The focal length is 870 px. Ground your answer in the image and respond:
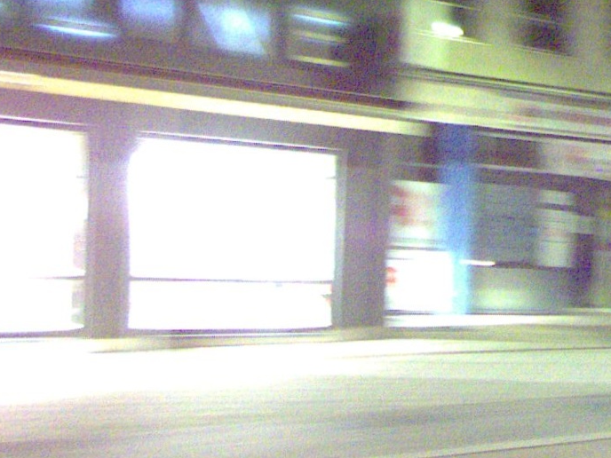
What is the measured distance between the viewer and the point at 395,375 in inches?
341

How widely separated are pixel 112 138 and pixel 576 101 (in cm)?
733

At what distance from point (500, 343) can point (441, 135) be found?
3.88 metres

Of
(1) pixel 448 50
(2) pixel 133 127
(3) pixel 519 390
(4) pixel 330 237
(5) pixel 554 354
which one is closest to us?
(3) pixel 519 390

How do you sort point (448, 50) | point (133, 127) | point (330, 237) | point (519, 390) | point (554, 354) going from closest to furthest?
point (519, 390)
point (554, 354)
point (133, 127)
point (330, 237)
point (448, 50)

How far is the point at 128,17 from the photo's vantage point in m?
10.9

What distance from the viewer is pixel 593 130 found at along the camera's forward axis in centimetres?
1410

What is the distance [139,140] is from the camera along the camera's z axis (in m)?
10.9

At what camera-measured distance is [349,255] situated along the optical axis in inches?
457

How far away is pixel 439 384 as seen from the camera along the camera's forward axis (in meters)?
8.18

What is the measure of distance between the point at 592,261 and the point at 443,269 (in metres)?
5.70

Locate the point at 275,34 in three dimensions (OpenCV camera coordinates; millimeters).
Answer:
(-318, -2326, 11356)

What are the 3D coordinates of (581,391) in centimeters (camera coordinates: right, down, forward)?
(251, 145, 773)

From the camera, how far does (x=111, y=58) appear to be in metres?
10.1

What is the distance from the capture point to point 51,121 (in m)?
10.9

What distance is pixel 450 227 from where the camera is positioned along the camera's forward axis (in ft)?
45.2

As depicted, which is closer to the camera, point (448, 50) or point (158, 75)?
point (158, 75)

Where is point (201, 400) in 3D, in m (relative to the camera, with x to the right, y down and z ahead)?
(-0.82, 1.37, 7.65)

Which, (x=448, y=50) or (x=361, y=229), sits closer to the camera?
(x=361, y=229)

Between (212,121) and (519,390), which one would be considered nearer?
(519,390)

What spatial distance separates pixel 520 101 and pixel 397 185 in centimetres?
327

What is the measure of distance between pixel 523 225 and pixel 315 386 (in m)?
7.28

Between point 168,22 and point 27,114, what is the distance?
1.85m
